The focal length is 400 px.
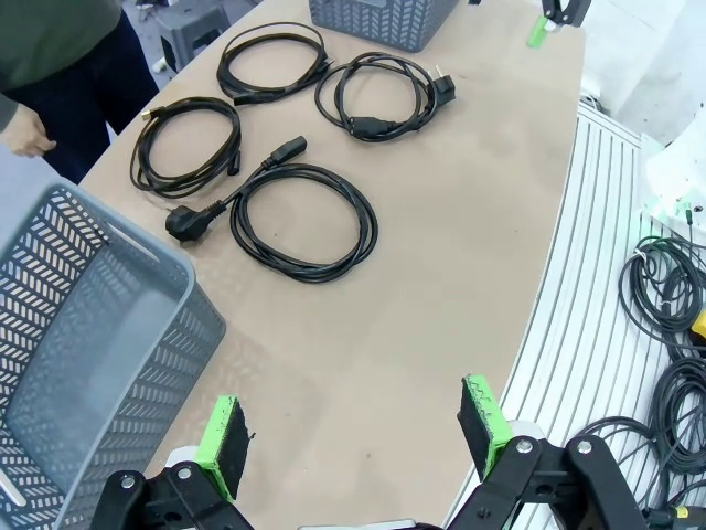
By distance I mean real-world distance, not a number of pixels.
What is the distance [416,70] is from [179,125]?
0.36 metres

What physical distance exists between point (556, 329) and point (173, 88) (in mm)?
692

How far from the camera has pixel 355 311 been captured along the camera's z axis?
0.40 meters

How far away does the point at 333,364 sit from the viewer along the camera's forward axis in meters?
0.38

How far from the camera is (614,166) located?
664 mm

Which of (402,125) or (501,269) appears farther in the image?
(402,125)

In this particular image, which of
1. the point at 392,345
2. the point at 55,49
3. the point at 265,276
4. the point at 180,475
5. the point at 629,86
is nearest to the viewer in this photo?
the point at 180,475

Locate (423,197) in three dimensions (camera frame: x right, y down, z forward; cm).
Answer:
(8.5, -8.4, 45.6)

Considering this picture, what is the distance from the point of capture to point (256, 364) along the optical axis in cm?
38.0

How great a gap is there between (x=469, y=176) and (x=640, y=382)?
0.44 m

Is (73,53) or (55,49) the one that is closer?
(55,49)

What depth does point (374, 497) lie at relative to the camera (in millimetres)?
333

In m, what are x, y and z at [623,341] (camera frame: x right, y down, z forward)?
(0.444, 0.118, 0.534)

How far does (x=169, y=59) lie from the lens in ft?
5.35

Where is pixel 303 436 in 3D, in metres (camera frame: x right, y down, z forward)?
(-0.044, 0.159, 0.354)

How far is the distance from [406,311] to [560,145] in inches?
13.47

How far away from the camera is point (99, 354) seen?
1.227 feet

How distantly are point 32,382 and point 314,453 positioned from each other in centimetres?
35.0

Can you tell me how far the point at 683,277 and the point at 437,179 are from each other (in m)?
0.55

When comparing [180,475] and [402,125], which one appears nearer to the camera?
[180,475]

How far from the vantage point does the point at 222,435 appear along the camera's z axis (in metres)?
0.10

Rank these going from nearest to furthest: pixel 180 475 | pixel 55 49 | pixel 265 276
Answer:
1. pixel 180 475
2. pixel 265 276
3. pixel 55 49

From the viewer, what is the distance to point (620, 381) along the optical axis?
0.51 m
